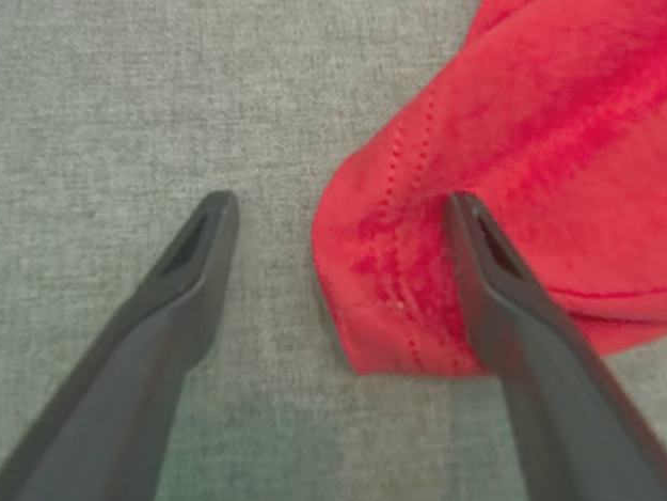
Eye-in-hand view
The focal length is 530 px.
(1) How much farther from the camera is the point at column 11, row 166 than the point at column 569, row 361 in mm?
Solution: 25
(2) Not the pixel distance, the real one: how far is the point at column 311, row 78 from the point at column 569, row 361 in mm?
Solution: 69
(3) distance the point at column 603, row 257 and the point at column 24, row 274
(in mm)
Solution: 105
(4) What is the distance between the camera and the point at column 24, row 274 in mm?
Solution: 92
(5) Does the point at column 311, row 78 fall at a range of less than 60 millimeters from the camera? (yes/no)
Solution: no
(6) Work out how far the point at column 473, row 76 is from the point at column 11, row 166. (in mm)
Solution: 90
